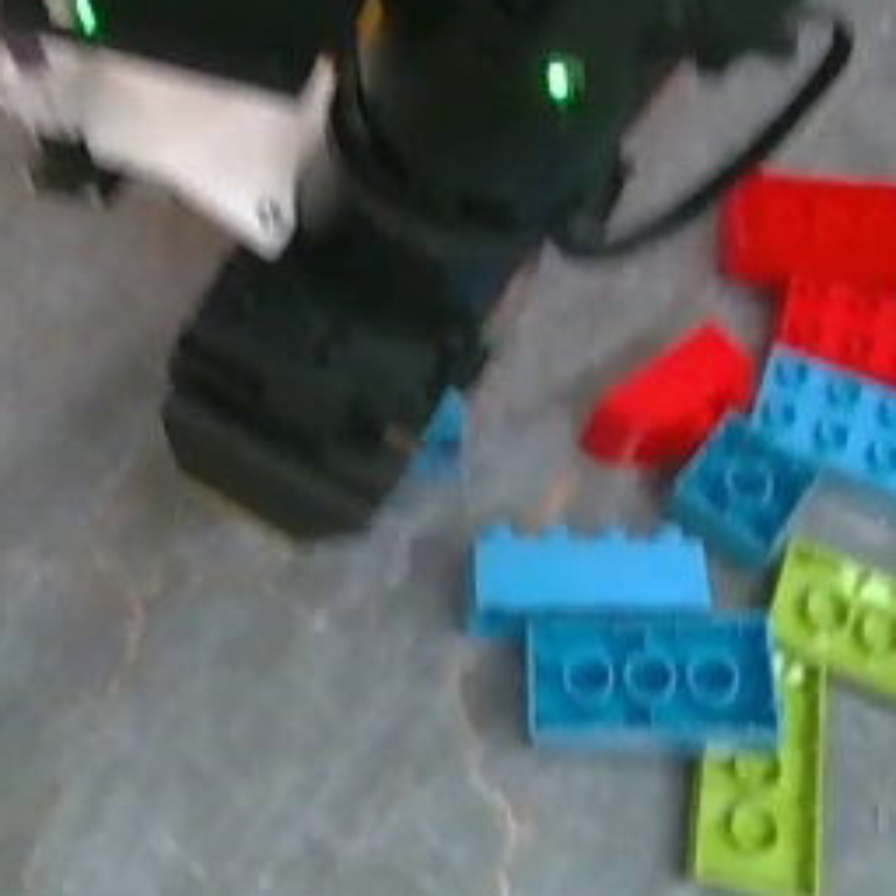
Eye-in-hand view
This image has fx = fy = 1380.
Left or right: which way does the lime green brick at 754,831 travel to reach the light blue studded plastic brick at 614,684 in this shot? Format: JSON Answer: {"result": "left"}
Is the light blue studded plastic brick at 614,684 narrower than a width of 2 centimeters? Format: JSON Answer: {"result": false}
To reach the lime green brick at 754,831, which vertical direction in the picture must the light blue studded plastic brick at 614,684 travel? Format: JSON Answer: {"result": "down"}
